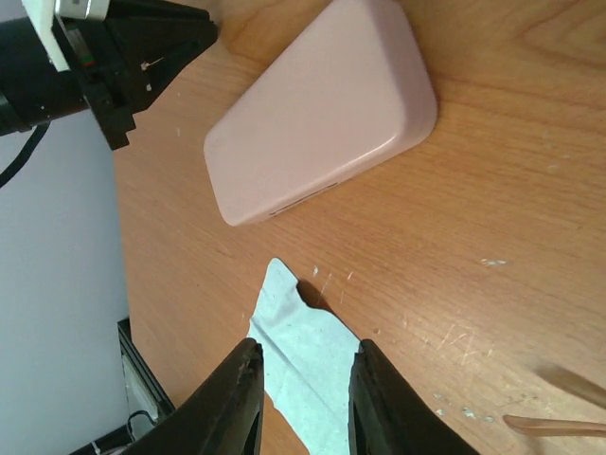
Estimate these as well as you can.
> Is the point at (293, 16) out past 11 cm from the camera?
Yes.
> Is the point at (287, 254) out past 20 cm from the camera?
Yes.
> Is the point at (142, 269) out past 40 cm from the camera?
Yes.
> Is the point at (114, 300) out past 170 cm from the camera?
No.
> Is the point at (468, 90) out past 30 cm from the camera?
No.
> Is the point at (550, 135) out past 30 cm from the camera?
No.
